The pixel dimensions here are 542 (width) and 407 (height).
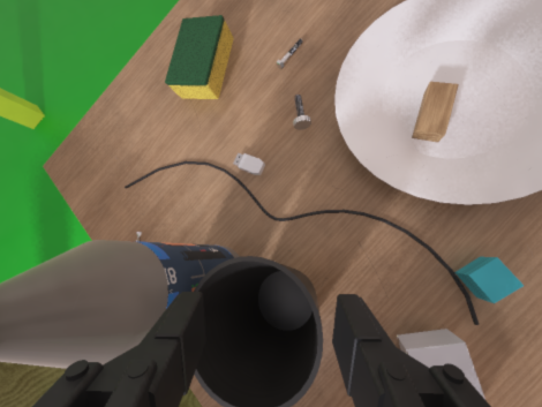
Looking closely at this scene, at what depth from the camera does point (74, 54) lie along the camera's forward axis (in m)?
1.749

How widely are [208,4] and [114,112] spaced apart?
205mm

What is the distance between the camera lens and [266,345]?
0.198 m

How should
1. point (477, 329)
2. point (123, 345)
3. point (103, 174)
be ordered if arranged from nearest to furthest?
point (123, 345)
point (477, 329)
point (103, 174)

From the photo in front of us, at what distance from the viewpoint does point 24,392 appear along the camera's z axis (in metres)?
0.412

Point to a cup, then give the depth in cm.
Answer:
(258, 336), 20.6 cm

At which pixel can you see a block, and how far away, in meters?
(489, 279), 0.171 meters

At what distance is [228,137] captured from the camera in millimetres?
291

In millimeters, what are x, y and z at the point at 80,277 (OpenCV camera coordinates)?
(-88, 34, 111)

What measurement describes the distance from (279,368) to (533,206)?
0.800 ft

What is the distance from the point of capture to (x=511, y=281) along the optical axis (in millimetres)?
167

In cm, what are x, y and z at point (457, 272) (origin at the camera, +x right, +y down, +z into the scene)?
(15.8, 5.9, 19.4)

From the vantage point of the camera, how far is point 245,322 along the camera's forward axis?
20.7cm

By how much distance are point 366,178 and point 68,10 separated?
2715 mm

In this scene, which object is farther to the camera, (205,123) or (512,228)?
(205,123)

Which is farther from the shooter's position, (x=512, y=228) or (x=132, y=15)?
(x=132, y=15)

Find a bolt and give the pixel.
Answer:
(301, 120)

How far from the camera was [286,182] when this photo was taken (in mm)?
258

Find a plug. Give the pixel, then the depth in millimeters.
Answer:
(249, 164), 265 millimeters

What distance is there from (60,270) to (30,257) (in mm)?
1972

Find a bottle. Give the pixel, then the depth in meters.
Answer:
[90,300], 0.108 meters

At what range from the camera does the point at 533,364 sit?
172 millimetres

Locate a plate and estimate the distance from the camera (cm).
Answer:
(494, 100), 21.1 cm
